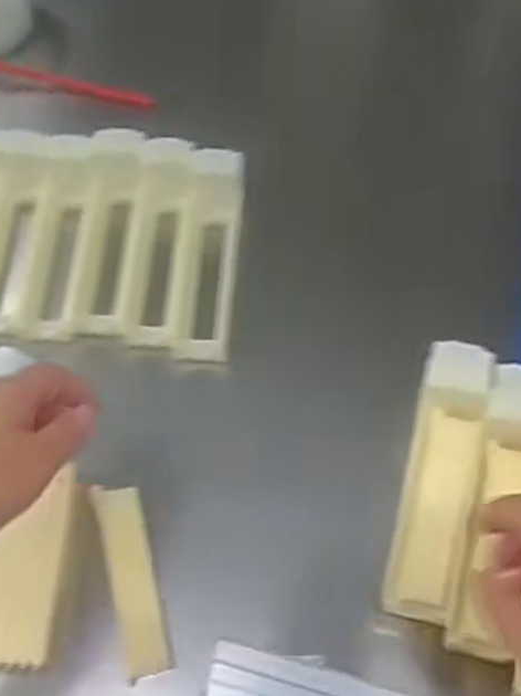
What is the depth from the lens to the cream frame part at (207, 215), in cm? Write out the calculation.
Opposite edges: (221, 148), (199, 361)
Actual size across the view ~ 14.6 cm
Apparent size = sqrt((221 - 199)**2 + (361 - 148)**2) = 214 px
Focal length ~ 880 px
Distance from the camera = focal length * actual size / apparent size = 880 * 14.6 / 214 = 60.0 cm
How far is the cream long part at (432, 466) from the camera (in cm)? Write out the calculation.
Opposite edges: (466, 342), (414, 619)
Actual size across the view ~ 16.0 cm
Apparent size = sqrt((466 - 414)**2 + (619 - 342)**2) = 282 px
Distance from the camera = focal length * actual size / apparent size = 880 * 16.0 / 282 = 49.9 cm
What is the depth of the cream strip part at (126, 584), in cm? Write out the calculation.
Opposite edges: (111, 489), (151, 676)
Actual size across the view ~ 11.3 cm
Apparent size = sqrt((151 - 111)**2 + (676 - 489)**2) = 191 px
Distance from the camera = focal length * actual size / apparent size = 880 * 11.3 / 191 = 52.1 cm
